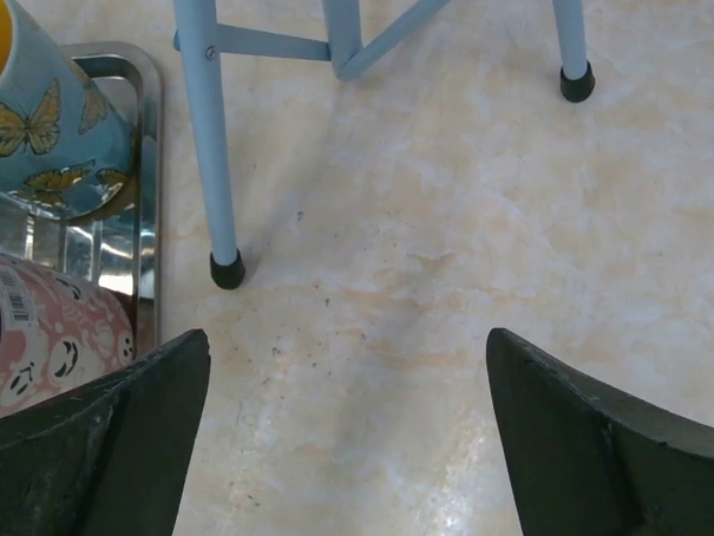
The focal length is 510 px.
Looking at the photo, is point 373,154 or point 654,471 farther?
point 373,154

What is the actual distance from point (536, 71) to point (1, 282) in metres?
0.315

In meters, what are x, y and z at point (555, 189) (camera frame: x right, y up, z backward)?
(0.121, 0.048, -0.311)

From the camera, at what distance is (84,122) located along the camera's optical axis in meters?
0.267

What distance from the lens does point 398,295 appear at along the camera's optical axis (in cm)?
30.2

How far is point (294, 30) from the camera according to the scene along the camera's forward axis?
0.344 m

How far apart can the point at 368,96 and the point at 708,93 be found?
0.216 metres

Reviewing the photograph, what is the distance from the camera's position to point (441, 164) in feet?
1.043

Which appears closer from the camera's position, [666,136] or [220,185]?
[220,185]

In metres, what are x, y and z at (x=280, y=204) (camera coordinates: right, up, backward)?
(-0.048, 0.039, -0.318)

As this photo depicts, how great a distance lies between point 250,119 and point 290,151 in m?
0.035

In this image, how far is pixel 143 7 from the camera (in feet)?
1.158

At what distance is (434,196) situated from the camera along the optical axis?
314mm

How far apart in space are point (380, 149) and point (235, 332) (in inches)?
5.65

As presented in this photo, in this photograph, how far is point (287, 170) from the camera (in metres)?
0.322

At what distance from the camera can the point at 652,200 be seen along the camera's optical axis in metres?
0.306

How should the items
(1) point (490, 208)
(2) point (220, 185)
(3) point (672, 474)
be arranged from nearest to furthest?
(3) point (672, 474), (2) point (220, 185), (1) point (490, 208)

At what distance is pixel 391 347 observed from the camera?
296mm

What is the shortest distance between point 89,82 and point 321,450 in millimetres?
238

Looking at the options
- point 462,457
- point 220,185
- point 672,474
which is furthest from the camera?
point 462,457

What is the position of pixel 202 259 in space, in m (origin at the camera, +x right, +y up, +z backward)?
(-0.095, 0.005, -0.313)

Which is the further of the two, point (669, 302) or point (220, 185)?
point (669, 302)

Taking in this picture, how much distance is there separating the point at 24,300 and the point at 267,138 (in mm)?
174
